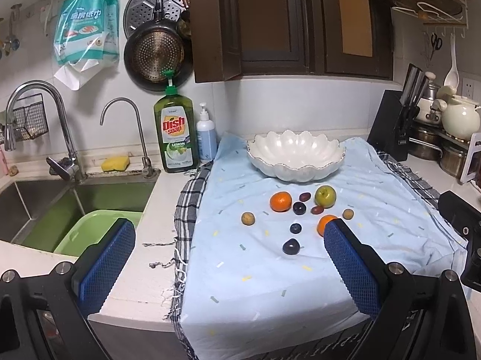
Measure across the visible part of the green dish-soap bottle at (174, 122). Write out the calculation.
Real span: about 29.3 cm
Opposite edges: (168, 70), (181, 171)
Span in pixels = sqrt((181 - 168)^2 + (171 - 70)^2) = 102 px
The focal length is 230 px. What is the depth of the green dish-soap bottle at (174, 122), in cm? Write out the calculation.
Distance from the camera = focal length * real span / span in pixels = 230 * 29.3 / 102 = 66.1 cm
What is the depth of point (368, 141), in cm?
76.2
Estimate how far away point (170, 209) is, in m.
0.494
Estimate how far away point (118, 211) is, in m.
0.688
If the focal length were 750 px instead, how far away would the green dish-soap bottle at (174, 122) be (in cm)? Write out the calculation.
Distance from the camera = focal length * real span / span in pixels = 750 * 29.3 / 102 = 215.4 cm
